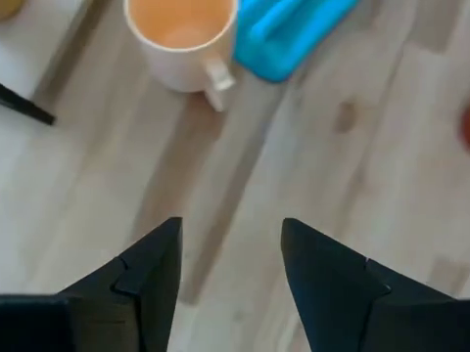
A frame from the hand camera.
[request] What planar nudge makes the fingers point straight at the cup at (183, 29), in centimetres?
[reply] left by 3.6 cm, up by 8.8 cm
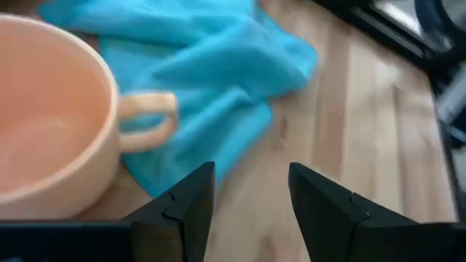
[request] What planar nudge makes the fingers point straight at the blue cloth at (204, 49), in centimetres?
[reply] left by 3.8 cm, up by 5.4 cm
